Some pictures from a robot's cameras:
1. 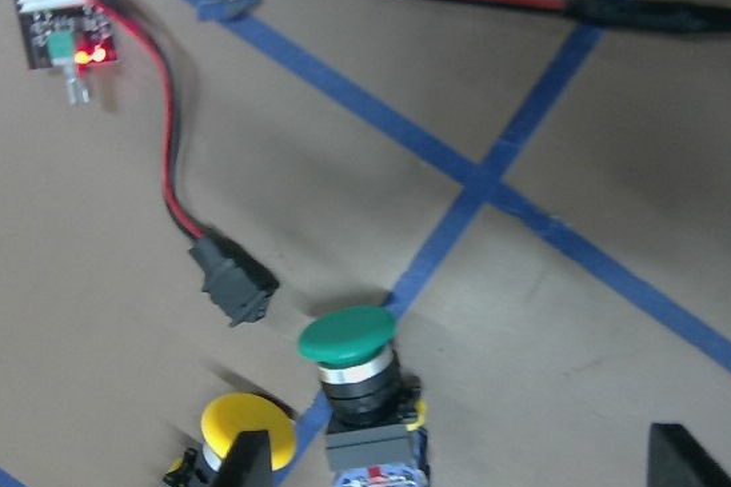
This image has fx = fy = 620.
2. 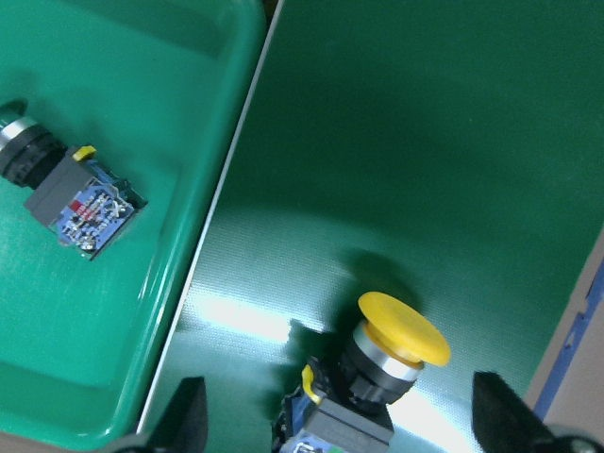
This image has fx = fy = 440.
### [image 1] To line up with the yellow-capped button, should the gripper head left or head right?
left

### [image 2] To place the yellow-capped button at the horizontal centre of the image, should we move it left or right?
left

